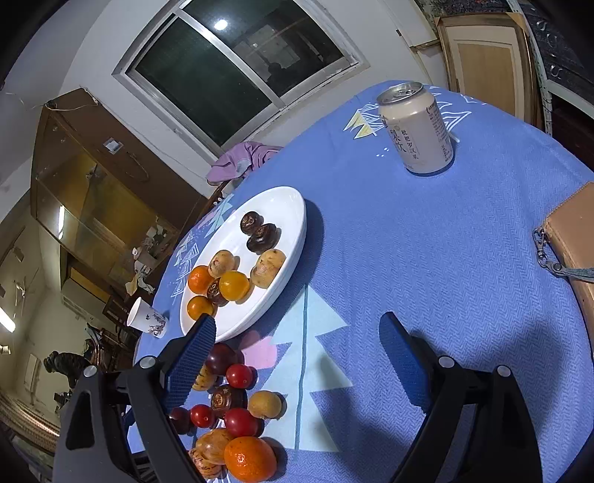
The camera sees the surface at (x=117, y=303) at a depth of 1472 mm.
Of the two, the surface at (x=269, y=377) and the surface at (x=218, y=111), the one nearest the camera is the surface at (x=269, y=377).
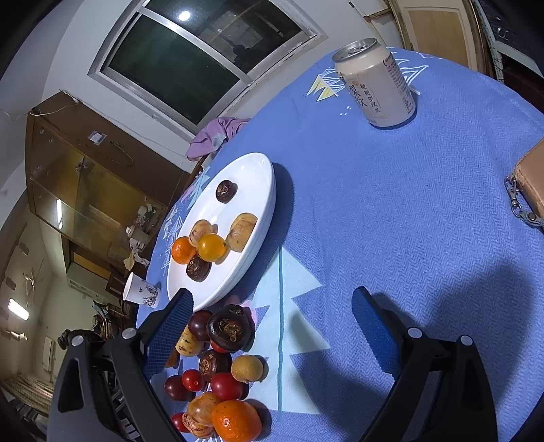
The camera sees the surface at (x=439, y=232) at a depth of 109 mm.
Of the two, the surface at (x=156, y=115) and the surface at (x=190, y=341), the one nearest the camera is the surface at (x=190, y=341).
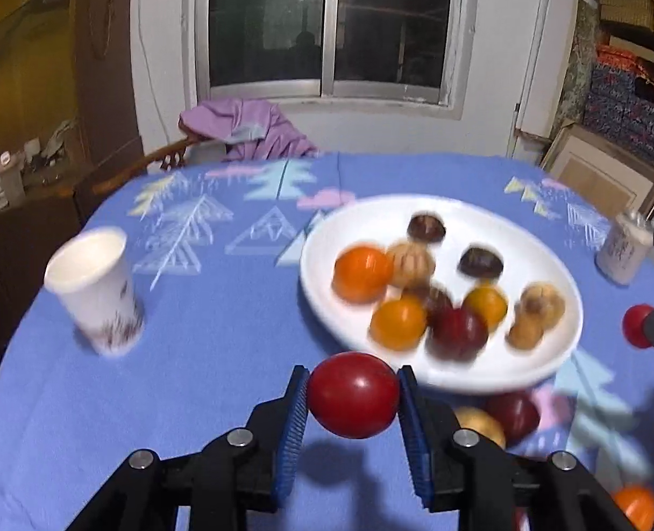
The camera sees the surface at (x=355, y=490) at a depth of 156 mm.
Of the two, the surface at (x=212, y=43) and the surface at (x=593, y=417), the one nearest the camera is the surface at (x=593, y=417).
